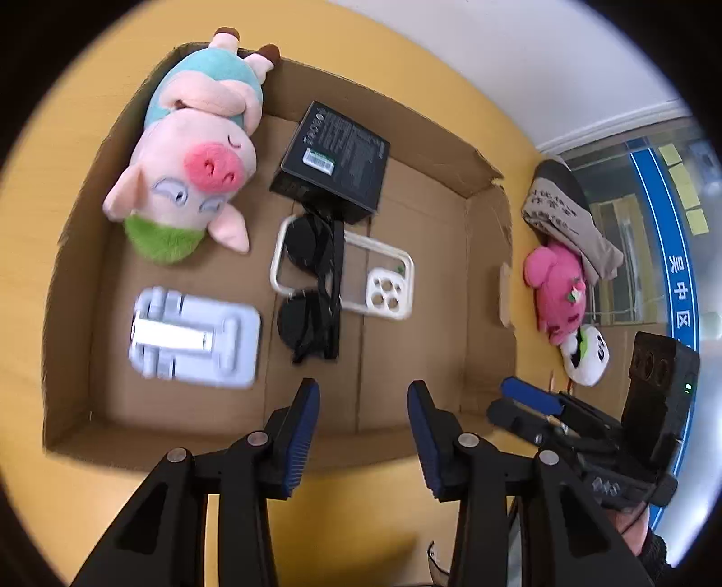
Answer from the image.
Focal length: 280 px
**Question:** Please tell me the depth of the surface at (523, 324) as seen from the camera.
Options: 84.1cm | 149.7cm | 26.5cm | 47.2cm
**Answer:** 47.2cm

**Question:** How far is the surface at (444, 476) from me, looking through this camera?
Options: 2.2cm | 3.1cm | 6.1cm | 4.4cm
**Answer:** 6.1cm

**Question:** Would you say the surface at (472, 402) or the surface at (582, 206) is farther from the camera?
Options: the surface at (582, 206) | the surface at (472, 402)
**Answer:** the surface at (582, 206)

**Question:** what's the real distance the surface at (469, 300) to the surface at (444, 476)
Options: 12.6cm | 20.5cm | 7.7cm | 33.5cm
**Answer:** 33.5cm

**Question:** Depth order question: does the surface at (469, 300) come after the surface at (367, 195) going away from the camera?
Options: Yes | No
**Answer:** Yes

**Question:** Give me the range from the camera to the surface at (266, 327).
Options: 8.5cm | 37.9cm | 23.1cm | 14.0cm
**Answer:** 23.1cm

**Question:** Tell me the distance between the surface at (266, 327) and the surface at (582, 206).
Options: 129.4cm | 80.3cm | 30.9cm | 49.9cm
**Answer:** 80.3cm

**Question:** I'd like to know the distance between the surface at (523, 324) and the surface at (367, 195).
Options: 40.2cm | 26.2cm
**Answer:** 40.2cm

